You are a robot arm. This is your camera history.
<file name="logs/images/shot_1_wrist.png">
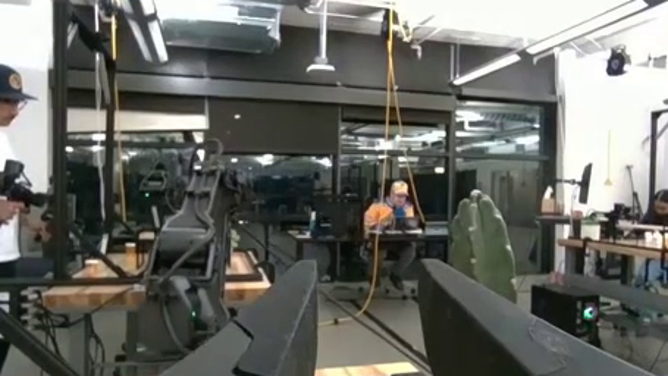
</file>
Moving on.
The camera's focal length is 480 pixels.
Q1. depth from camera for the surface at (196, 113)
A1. 16 feet.

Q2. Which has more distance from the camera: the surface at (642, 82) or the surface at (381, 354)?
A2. The surface at (642, 82).

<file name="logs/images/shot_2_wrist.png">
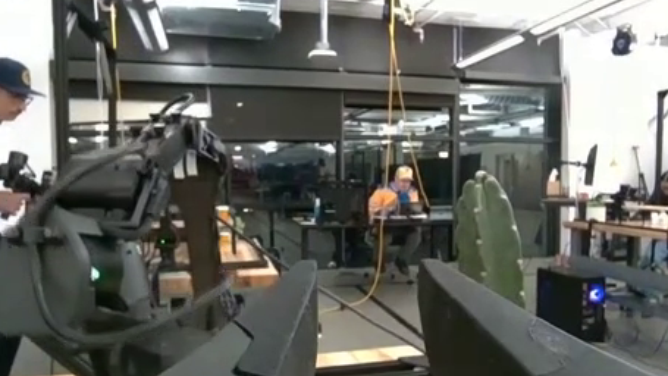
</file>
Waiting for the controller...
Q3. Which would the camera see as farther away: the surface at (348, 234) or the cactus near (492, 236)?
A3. The surface at (348, 234).

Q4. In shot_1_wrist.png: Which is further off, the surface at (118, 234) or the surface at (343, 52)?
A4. The surface at (343, 52).

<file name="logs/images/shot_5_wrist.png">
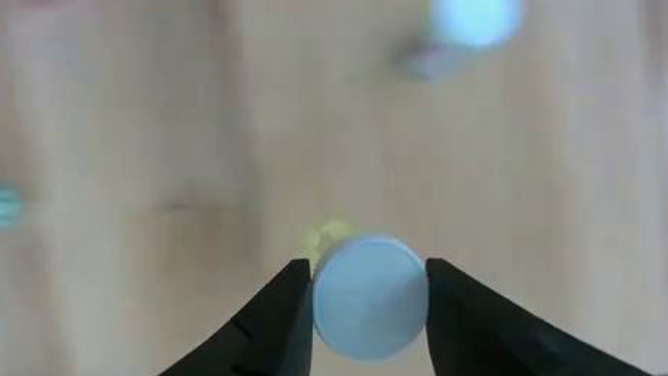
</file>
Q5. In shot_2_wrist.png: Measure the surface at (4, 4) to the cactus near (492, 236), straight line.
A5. 16 feet.

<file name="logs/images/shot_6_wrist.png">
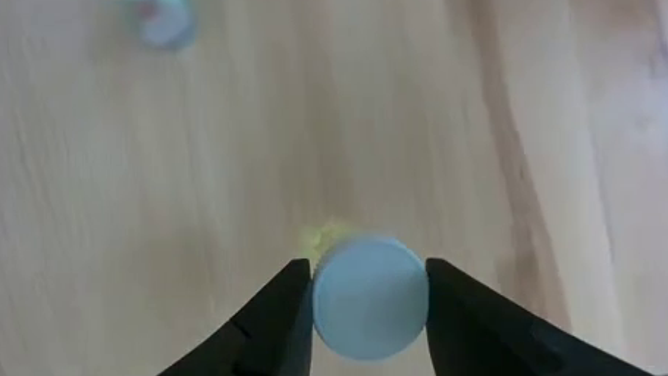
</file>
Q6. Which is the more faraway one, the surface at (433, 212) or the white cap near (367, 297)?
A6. The surface at (433, 212).

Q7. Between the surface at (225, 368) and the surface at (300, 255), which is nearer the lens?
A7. The surface at (225, 368).

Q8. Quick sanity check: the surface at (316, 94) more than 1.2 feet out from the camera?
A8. No.

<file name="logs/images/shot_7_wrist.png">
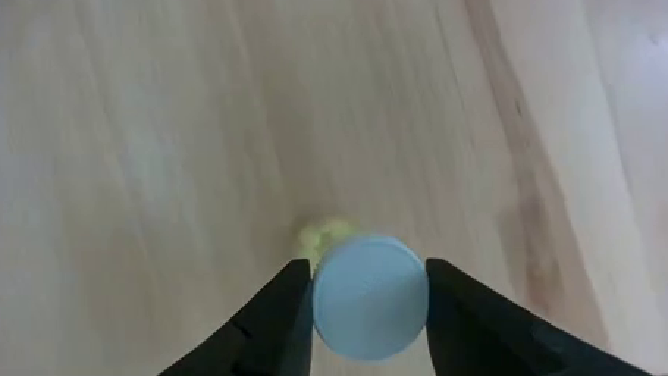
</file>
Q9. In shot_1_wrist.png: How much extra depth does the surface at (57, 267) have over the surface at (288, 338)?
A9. 5 feet.

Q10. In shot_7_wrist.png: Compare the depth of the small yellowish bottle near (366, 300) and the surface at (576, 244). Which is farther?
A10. The surface at (576, 244).

